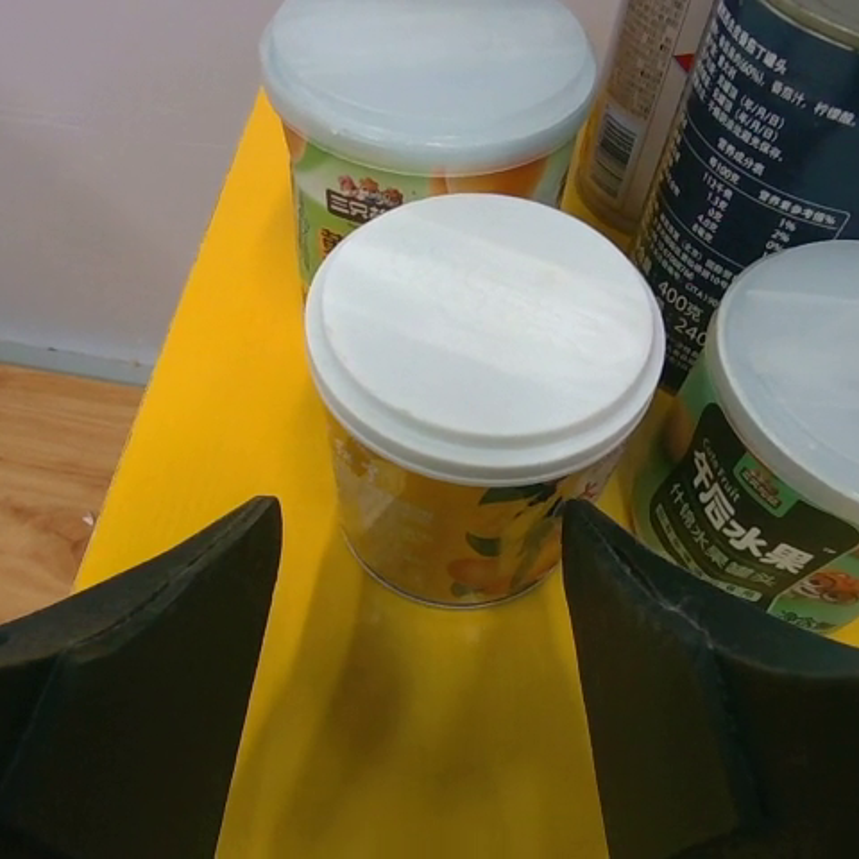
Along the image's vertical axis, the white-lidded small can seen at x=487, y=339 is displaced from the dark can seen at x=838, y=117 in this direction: down.
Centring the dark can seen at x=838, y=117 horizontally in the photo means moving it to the left.
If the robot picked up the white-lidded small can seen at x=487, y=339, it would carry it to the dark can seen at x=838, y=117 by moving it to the right in the frame.
